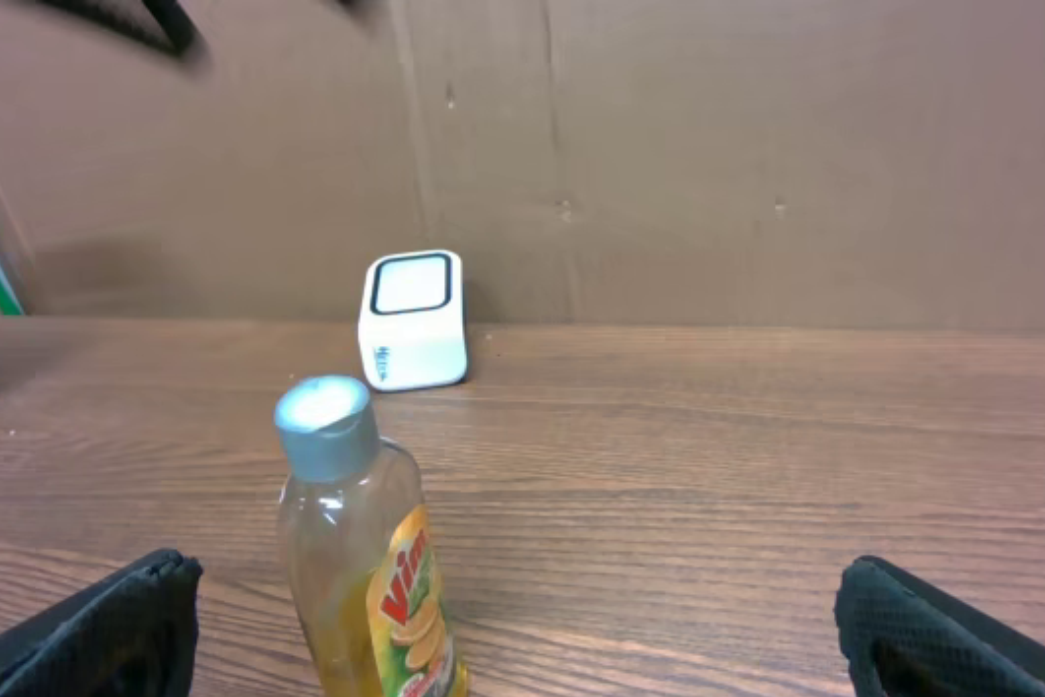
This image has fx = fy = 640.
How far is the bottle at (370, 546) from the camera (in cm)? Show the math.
Real span ≈ 4.9 cm
Edge pixels: (287, 567), (428, 532)
Apparent span = √((428 − 287)² + (567 − 532)²) = 145 px
Distance from the camera = focal length × real span ÷ apparent span = 640 × 4.9 ÷ 145 = 21.6 cm
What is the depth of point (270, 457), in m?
0.482
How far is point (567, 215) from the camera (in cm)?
61.2
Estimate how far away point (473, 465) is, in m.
0.447
